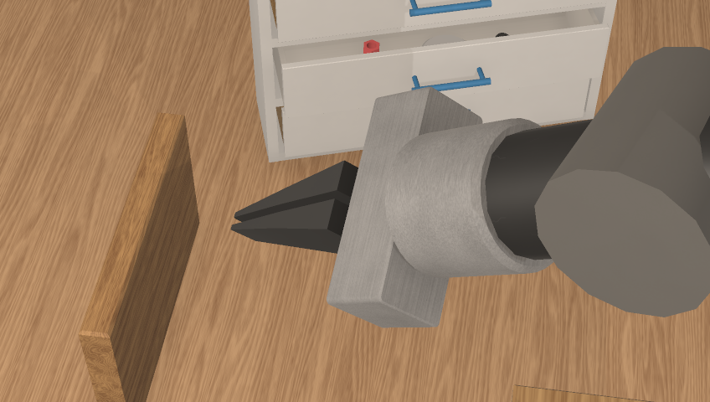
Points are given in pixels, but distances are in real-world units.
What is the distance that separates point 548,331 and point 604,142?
4.741 feet

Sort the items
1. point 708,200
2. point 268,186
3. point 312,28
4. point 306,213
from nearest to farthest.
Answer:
point 708,200 → point 306,213 → point 312,28 → point 268,186

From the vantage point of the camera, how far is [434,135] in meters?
0.578

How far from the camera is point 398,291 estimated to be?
58.0cm

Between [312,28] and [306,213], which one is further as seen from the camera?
[312,28]

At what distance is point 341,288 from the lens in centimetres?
59.5

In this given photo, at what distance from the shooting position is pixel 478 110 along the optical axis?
6.906ft

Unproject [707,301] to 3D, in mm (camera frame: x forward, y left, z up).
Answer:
(1927, -535, -152)

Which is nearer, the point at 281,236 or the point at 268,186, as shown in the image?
the point at 281,236

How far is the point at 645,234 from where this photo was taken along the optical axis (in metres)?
0.469

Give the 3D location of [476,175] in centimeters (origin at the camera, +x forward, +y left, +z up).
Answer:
(53.6, -5.2, 1.1)

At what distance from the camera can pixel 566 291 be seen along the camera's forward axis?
1.938 meters

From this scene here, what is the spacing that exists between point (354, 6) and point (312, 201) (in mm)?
1277

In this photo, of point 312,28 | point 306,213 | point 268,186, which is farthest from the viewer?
point 268,186

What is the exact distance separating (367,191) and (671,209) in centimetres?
18.8

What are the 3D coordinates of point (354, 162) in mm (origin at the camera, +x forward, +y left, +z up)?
(2120, 1, 65)

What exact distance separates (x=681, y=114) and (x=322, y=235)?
217 mm

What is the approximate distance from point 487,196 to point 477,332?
1.371 meters

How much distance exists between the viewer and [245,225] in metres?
0.691

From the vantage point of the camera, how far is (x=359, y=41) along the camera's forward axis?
2103 millimetres

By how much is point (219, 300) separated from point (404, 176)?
1387 millimetres

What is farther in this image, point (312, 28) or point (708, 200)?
point (312, 28)

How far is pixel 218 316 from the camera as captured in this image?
1.906 m
